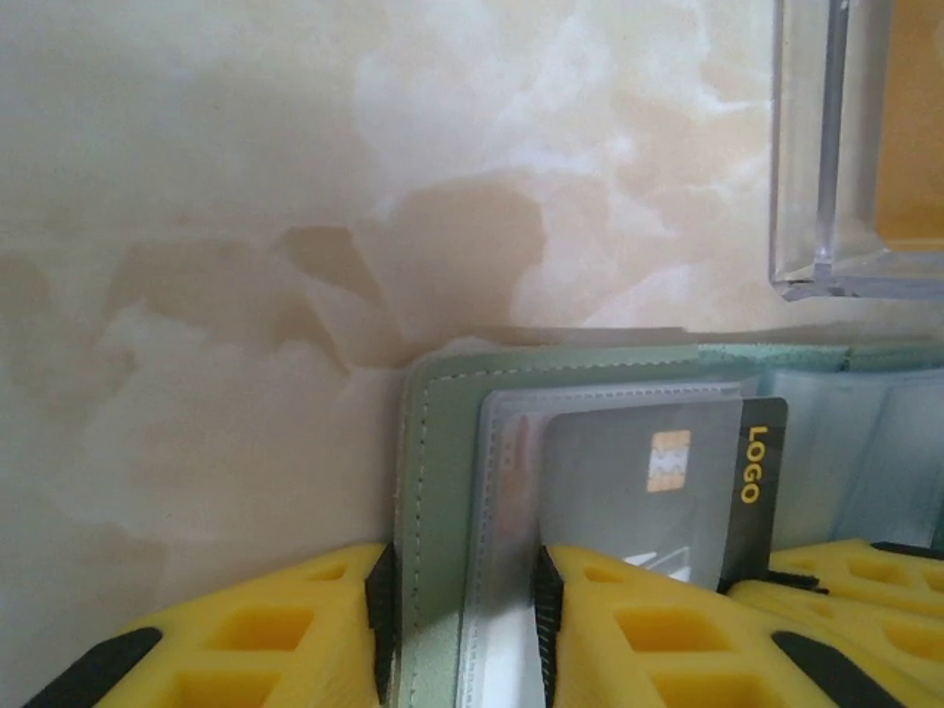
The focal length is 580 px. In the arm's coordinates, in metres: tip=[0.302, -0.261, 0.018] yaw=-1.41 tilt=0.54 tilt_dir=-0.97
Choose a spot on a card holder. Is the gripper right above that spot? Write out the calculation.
Card holder: pixel (443, 441)
Going straight down, the gripper lands at: (467, 570)
Gap right in the picture ≈ -0.004 m
Gap up in the picture ≈ 0.023 m
Picture right, in the arm's axes = (cos(yaw), sin(yaw)) = (cos(-1.41), sin(-1.41)) = (0.160, -0.987)
Picture up, in the arm's axes = (-sin(yaw), cos(yaw)) = (0.987, 0.160)
Move = gap right · picture right + gap up · picture up = -0.004 · (0.160, -0.987) + 0.023 · (0.987, 0.160) = (0.022, 0.008) m
Goal = tip + move = (0.302, -0.261) + (0.022, 0.008) = (0.324, -0.253) m
Length of the move = √(0.022² + 0.008²) = 0.023 m
Lined up (within 0.02 m)? 0.023 ≥ 0.02, so no
